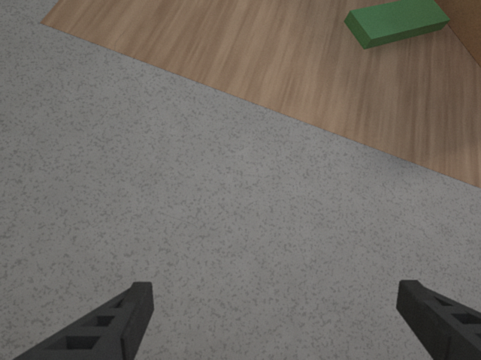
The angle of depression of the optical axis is 64°.
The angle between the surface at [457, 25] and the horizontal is 90°.
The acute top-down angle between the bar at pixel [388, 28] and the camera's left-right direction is 26°.
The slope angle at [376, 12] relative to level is 0°.
